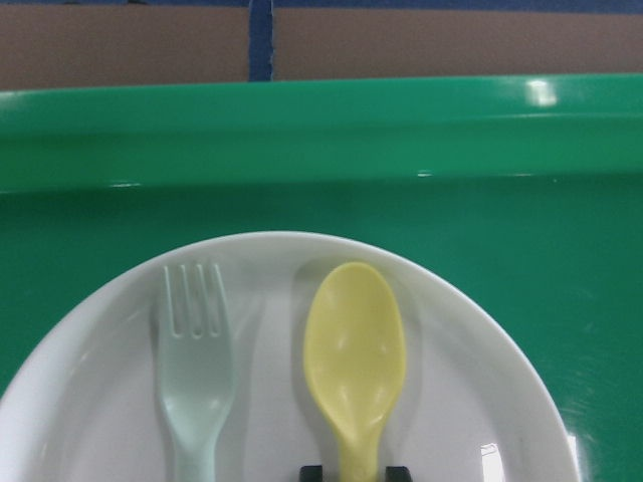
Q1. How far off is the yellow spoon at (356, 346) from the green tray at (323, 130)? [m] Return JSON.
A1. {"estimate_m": 0.069}

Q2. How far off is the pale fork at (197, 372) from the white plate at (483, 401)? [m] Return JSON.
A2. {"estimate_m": 0.095}

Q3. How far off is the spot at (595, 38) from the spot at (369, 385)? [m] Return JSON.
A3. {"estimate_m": 0.154}

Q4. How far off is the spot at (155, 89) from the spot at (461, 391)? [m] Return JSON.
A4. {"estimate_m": 0.135}

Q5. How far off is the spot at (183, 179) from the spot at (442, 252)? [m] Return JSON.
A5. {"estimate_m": 0.095}

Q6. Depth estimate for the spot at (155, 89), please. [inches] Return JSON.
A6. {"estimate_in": 5.3}

